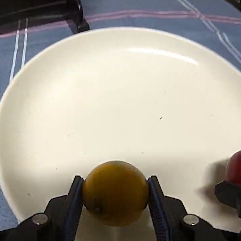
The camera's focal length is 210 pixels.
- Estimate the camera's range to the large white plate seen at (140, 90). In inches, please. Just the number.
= 8.1
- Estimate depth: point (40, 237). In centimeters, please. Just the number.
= 6.3
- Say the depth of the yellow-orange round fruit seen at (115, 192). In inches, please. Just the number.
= 3.9
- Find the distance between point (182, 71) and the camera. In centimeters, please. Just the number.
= 22.4
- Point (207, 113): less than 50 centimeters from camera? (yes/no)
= yes
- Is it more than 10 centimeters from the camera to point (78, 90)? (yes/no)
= yes
